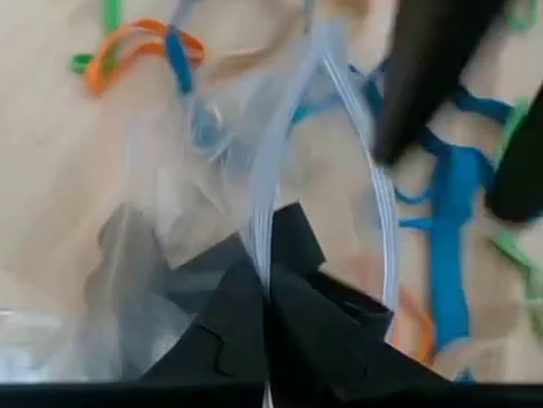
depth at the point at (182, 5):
28.1 cm
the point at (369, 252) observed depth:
27.7 cm
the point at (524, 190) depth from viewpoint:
10.6 cm
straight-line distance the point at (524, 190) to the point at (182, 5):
23.4 cm
